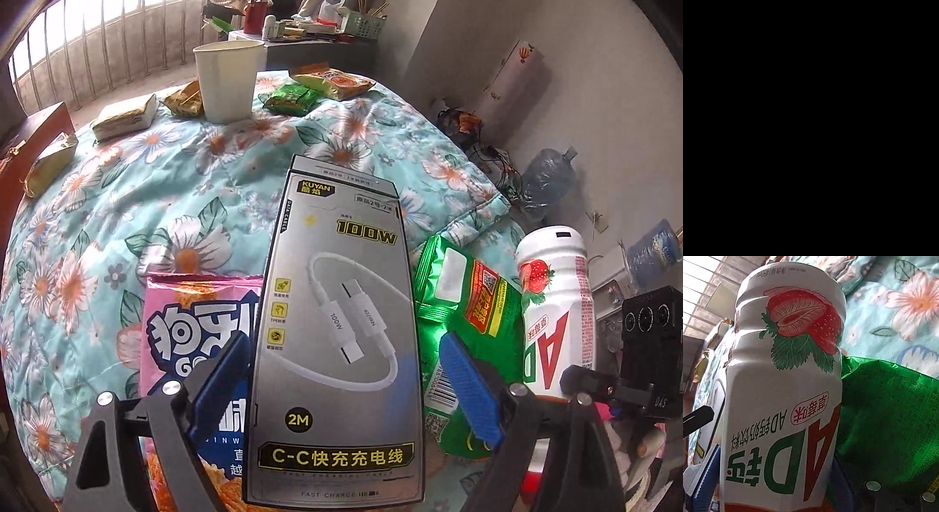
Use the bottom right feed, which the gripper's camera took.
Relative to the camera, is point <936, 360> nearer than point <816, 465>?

nope

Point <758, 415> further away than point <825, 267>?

nope

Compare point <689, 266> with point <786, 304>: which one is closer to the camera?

point <786, 304>

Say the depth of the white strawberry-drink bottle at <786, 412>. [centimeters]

8.2

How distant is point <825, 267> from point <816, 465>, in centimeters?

28.0

